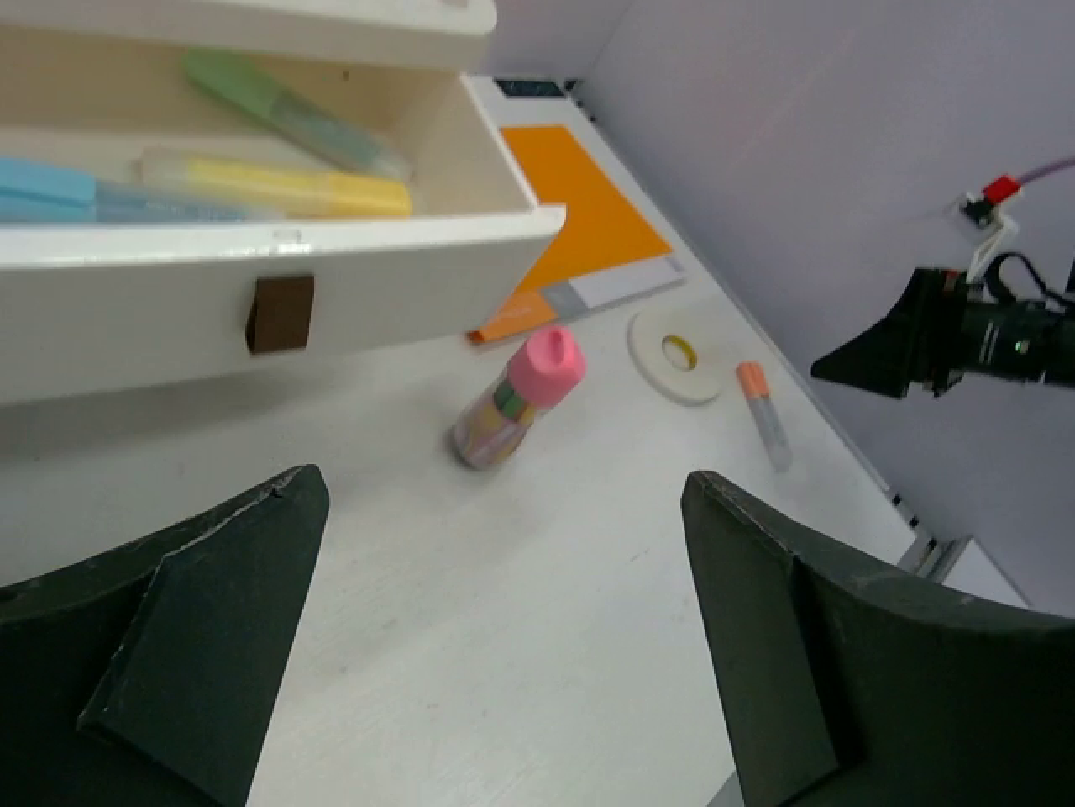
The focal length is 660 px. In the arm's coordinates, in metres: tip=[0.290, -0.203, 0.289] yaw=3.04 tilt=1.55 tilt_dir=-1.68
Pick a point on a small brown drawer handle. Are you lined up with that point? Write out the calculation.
Small brown drawer handle: pixel (277, 323)
Spot straight below the gripper: (283, 729)
Error right in the picture ≈ -0.058 m
Error up in the picture ≈ 0.095 m
Picture right, in the arm's axes = (cos(yaw), sin(yaw)) = (cos(3.04), sin(3.04)) = (-0.995, 0.101)
Picture up, in the arm's axes = (-sin(yaw), cos(yaw)) = (-0.101, -0.995)
Move = error right * picture right + error up * picture up = -0.058 * (-0.995, 0.101) + 0.095 * (-0.101, -0.995) = (0.048, -0.100) m
Goal = tip + move = (0.290, -0.203) + (0.048, -0.100) = (0.338, -0.303) m
Distance to move = sqrt(0.048^2 + (-0.100)^2) = 0.111 m
Lined up (within 0.02 m)? 0.111 >= 0.02, so no
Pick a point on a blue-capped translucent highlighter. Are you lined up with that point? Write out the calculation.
Blue-capped translucent highlighter: pixel (39, 192)
Spot straight below the gripper: (283, 729)
Error right in the picture ≈ -0.150 m
Error up in the picture ≈ 0.127 m
Picture right, in the arm's axes = (cos(yaw), sin(yaw)) = (cos(3.04), sin(3.04)) = (-0.995, 0.101)
Picture up, in the arm's axes = (-sin(yaw), cos(yaw)) = (-0.101, -0.995)
Move = error right * picture right + error up * picture up = -0.150 * (-0.995, 0.101) + 0.127 * (-0.101, -0.995) = (0.136, -0.142) m
Goal = tip + move = (0.290, -0.203) + (0.136, -0.142) = (0.426, -0.345) m
Distance to move = sqrt(0.136^2 + (-0.142)^2) = 0.197 m
Lined up (within 0.02 m)? 0.197 >= 0.02, so no
